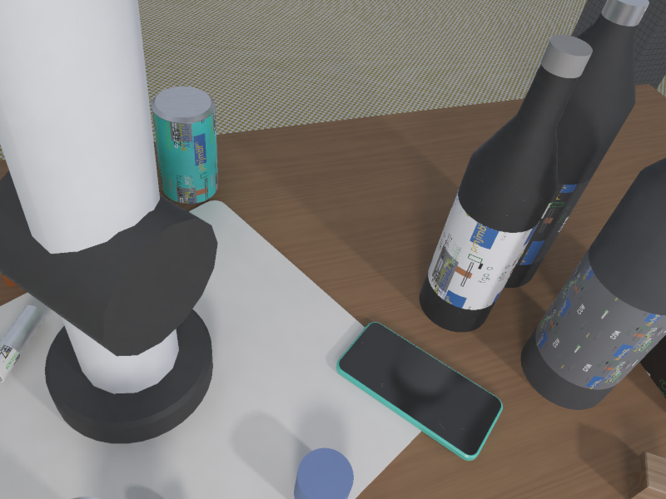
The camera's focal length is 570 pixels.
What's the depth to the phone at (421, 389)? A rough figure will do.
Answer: Roughly 53 centimetres.
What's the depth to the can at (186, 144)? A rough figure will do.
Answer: Roughly 61 centimetres.
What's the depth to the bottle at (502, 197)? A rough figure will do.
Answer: Roughly 46 centimetres.
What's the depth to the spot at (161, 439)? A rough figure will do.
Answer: Roughly 48 centimetres.
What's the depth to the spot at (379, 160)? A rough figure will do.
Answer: Roughly 78 centimetres.
